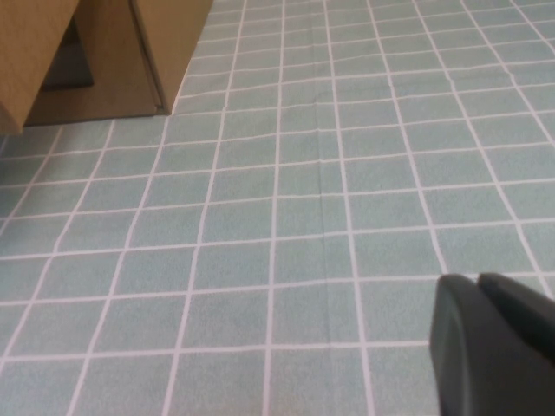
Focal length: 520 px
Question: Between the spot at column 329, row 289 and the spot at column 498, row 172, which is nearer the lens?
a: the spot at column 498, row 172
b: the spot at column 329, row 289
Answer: b

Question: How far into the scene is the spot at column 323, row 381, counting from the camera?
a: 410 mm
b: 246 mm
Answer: b

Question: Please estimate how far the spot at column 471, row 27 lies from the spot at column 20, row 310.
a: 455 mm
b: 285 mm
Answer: a

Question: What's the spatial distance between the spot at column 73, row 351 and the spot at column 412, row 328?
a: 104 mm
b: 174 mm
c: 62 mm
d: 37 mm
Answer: b

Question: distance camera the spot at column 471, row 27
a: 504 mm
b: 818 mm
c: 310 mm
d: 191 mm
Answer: a

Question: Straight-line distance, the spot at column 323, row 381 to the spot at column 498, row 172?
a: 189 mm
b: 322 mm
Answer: a

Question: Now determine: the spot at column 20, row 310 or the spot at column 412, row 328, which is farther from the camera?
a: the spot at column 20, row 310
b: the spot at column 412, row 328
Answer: a

